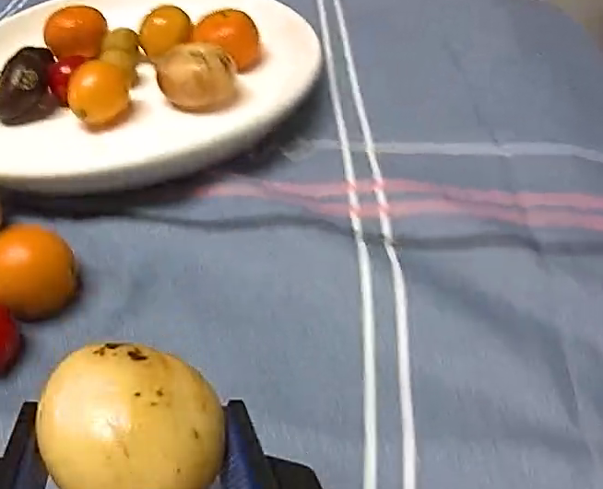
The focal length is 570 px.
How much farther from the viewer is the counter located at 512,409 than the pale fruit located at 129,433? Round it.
4 inches

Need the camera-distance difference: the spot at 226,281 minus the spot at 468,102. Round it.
-4 inches

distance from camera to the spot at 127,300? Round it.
9 inches

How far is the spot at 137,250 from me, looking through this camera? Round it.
10 inches

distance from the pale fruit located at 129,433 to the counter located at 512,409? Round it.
6 inches

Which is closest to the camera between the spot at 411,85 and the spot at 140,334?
the spot at 140,334

